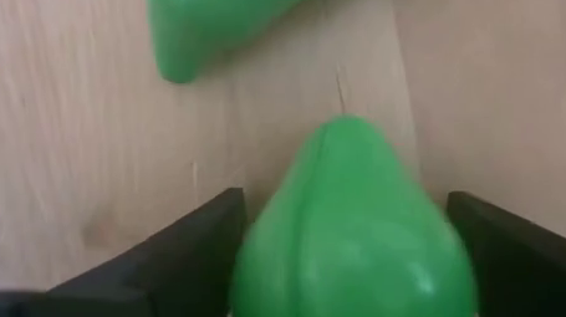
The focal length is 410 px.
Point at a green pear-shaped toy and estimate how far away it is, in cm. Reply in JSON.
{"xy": [355, 285], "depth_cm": 7.0}
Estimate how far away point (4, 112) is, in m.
0.11
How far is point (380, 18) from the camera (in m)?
0.11
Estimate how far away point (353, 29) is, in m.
0.11
